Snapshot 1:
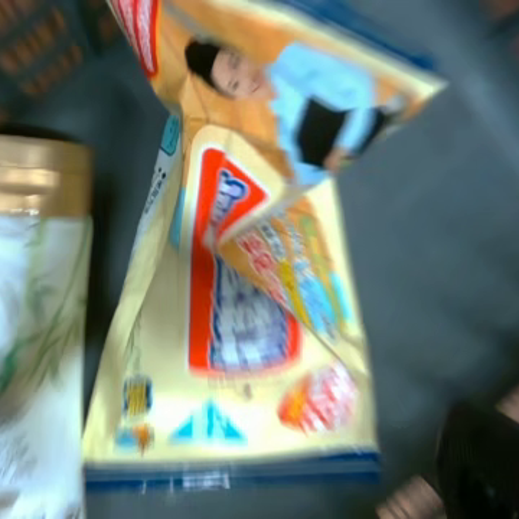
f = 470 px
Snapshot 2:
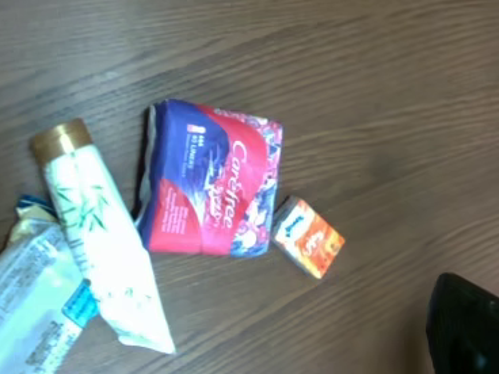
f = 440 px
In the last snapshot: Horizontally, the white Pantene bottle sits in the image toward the left.
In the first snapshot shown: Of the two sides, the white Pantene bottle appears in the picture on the left.
